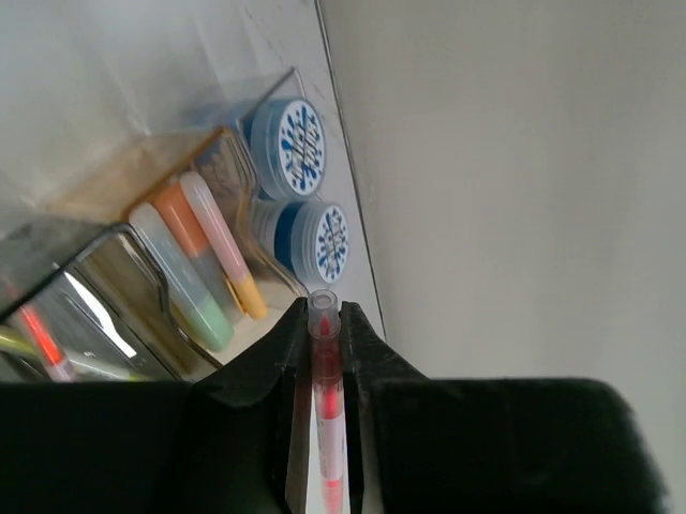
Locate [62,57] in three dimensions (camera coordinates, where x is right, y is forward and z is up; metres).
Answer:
(-0.138, 0.203, 0.101)

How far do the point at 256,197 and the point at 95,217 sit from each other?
0.100 meters

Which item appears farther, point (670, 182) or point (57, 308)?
point (670, 182)

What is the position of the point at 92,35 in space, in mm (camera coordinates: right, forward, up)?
(-131, 214, 117)

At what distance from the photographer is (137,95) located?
240mm

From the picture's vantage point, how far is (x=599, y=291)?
0.478m

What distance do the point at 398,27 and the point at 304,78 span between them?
104 millimetres

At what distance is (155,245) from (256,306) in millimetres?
86

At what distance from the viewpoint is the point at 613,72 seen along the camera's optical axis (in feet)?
1.135

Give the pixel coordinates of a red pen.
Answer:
(324, 375)

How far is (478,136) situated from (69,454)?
1.485ft

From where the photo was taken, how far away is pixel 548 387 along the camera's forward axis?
3.4 centimetres

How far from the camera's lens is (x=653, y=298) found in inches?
17.83

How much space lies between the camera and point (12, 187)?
7.49 inches

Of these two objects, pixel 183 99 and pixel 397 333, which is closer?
pixel 183 99

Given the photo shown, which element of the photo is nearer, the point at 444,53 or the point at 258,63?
the point at 258,63

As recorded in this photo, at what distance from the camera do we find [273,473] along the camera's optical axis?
0.217 feet

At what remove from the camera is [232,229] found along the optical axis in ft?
0.887
